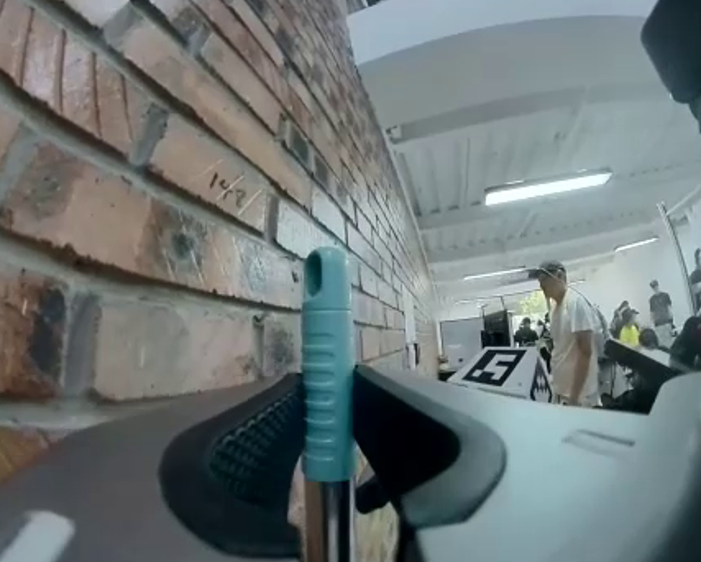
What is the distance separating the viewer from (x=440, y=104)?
3.259 feet

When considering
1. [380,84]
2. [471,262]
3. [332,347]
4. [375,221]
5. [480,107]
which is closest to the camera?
[332,347]

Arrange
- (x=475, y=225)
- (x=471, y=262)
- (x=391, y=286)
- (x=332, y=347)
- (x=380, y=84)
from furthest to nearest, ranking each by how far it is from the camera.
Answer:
(x=471, y=262) → (x=475, y=225) → (x=380, y=84) → (x=391, y=286) → (x=332, y=347)

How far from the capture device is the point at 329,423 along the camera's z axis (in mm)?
99

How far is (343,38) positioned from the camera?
675mm

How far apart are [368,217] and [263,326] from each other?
429mm

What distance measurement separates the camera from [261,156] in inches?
8.09

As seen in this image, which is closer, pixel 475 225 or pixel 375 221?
pixel 375 221

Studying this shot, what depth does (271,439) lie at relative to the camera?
7.9cm

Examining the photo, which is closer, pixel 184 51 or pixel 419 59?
pixel 184 51

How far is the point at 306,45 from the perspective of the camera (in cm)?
33.0

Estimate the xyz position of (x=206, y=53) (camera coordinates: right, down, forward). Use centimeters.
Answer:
(-11.8, -18.7, 13.2)

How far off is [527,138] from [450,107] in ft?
3.951

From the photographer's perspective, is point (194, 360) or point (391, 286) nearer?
point (194, 360)

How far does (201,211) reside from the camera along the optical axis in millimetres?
142

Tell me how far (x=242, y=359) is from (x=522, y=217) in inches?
151.47

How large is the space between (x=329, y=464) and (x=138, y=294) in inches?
4.76

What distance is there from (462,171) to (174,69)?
8.107ft

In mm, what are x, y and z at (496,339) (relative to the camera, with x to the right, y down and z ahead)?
(1667, 696, 2671)

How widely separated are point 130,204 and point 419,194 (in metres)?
2.677

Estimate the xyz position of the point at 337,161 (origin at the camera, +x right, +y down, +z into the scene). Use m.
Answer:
(-0.021, -0.211, 0.405)

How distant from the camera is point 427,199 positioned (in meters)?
2.589

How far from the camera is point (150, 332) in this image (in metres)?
0.104
